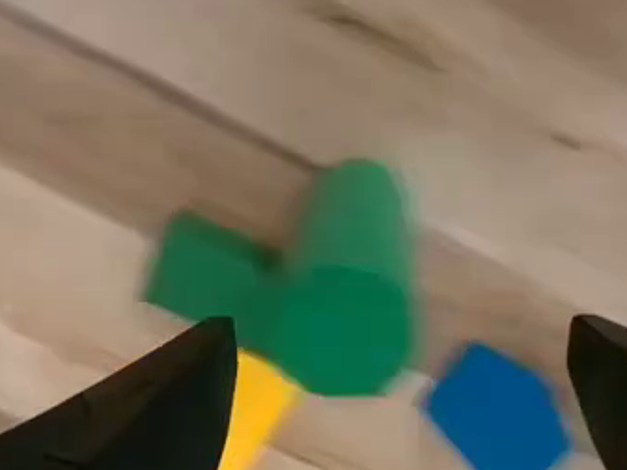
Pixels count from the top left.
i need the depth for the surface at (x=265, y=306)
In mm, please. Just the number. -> 167
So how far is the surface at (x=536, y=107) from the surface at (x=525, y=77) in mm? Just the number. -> 8
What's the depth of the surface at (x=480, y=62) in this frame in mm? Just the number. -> 144
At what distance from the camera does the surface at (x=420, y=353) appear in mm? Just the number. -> 182
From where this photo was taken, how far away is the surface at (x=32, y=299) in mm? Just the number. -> 193
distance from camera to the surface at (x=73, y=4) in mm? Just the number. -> 152
